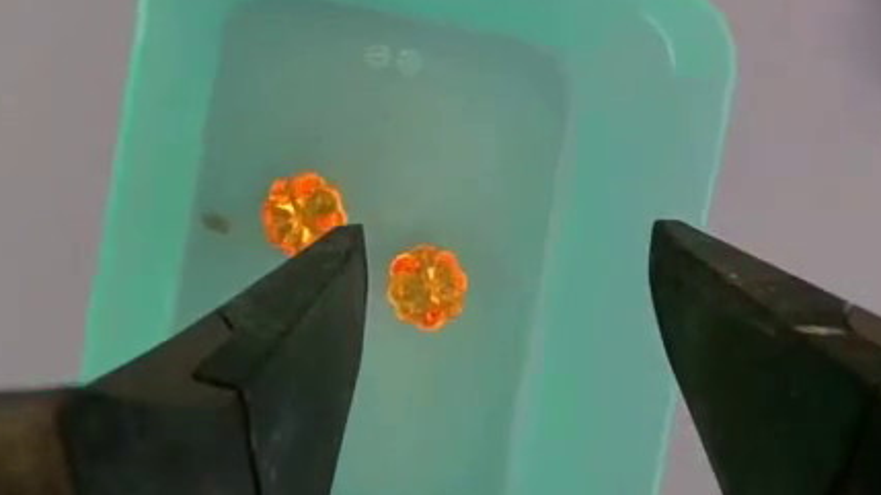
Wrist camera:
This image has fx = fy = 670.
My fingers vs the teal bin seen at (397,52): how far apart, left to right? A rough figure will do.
1 inch left
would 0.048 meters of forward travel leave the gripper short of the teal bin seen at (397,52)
yes
